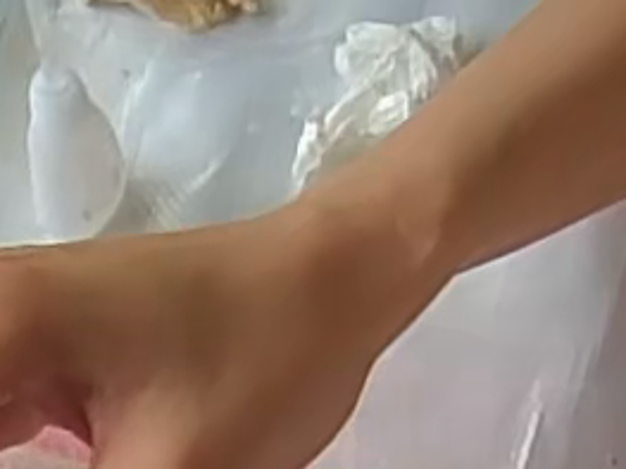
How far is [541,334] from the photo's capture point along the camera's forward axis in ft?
1.342

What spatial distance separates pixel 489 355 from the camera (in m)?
0.408

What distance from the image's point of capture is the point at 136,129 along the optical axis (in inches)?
17.92

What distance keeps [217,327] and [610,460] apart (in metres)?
0.169

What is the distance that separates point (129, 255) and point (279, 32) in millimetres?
238

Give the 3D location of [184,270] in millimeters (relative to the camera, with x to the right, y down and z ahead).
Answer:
(-25, 7, 261)

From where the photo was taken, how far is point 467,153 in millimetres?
314

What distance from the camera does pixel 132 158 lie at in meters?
0.448

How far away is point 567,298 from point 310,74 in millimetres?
126

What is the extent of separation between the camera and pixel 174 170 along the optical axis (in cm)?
44.6

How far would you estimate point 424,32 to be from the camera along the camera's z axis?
17.78 inches

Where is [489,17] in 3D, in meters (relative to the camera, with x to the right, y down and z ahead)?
(0.066, -0.081, 0.493)

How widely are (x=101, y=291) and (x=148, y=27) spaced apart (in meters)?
0.247

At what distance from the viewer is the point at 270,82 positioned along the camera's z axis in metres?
0.468

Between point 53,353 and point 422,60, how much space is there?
0.227 meters

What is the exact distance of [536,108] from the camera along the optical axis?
33.2 cm

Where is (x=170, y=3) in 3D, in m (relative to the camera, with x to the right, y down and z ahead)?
(-0.051, -0.084, 0.480)

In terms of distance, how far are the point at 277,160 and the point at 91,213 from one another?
6.6 cm
